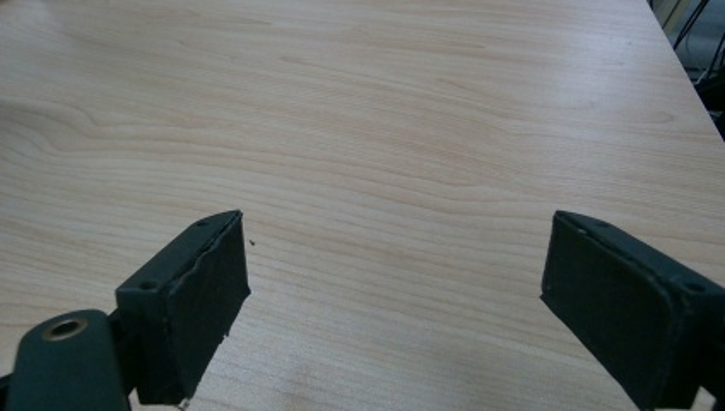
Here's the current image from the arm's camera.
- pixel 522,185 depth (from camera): 180 mm
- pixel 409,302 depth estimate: 140 mm
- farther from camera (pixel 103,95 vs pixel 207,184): Pixel 103,95
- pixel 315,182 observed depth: 184 mm
